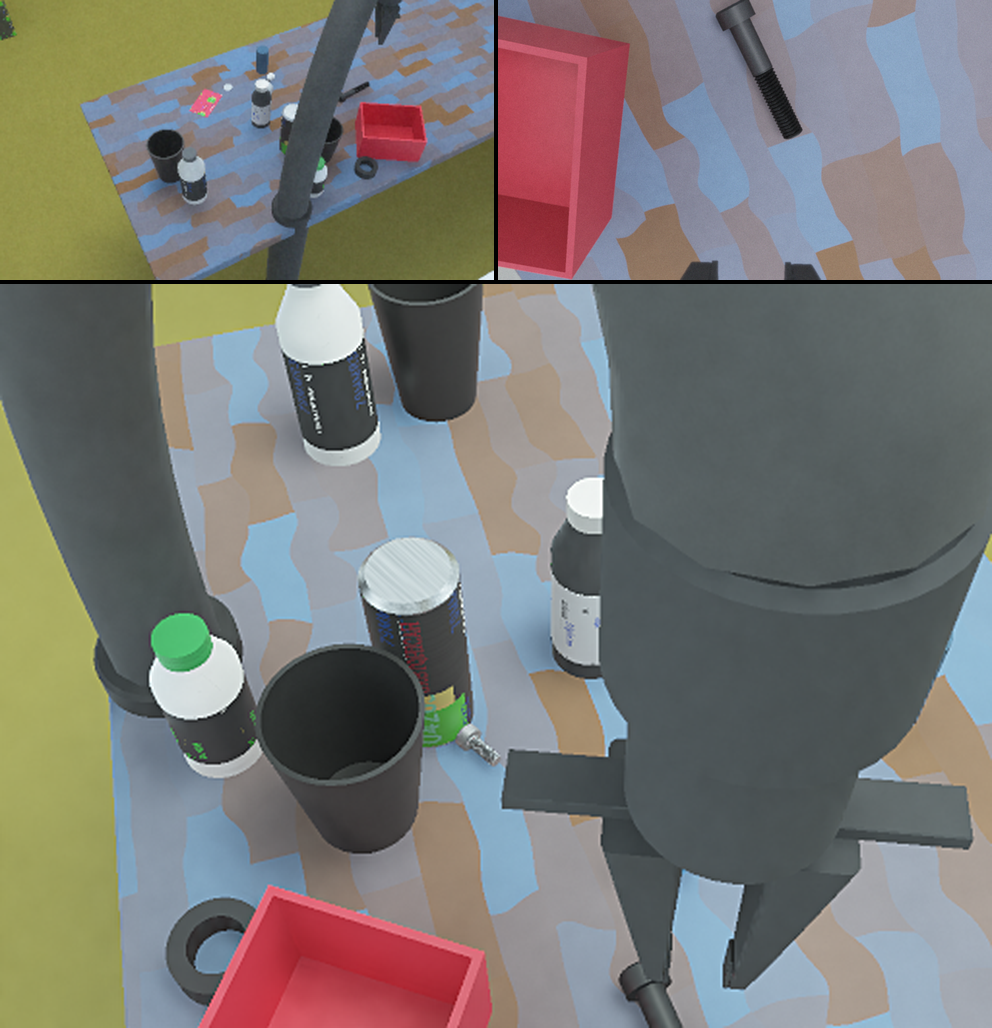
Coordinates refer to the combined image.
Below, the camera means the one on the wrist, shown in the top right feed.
Give me the direct distance from the bolt at x=759, y=65 to pixel x=614, y=23. No need to be exact. approximately 4 inches
Which is nearest the camera out of the bolt at x=759, y=65 and pixel x=655, y=207? the bolt at x=759, y=65
The bin at x=549, y=142 is how far from the camera? No need to be exact. approximately 12 inches
